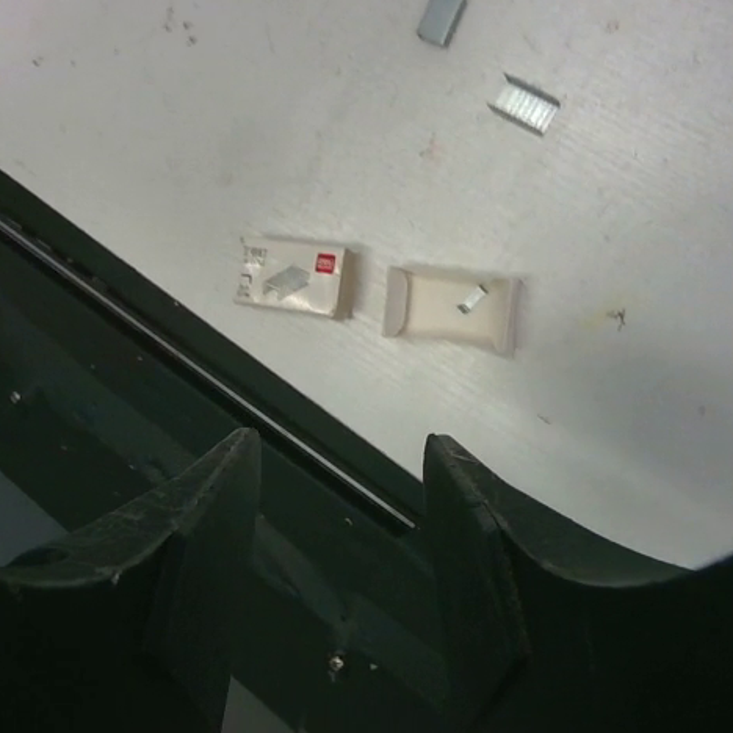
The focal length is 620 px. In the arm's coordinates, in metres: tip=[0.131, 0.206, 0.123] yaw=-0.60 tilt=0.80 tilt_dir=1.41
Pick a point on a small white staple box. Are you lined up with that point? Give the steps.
Small white staple box: pixel (287, 273)
Spot straight below the gripper: (462, 364)
Offset right in the picture ~ -0.074 m
Offset up in the picture ~ 0.038 m
Picture right, in the arm's axes = (cos(yaw), sin(yaw)) = (cos(-0.60), sin(-0.60)) = (0.825, -0.565)
Picture up, in the arm's axes = (-sin(yaw), cos(yaw)) = (0.565, 0.825)
Move = offset right * picture right + offset up * picture up = -0.074 * (0.825, -0.565) + 0.038 * (0.565, 0.825) = (-0.040, 0.073) m
New position = tip + move = (0.131, 0.206) + (-0.040, 0.073) = (0.091, 0.279) m
Length of the move = sqrt((-0.040)**2 + 0.073**2) = 0.083 m
Lined up (within 0.02 m)? 0.083 >= 0.02, so no
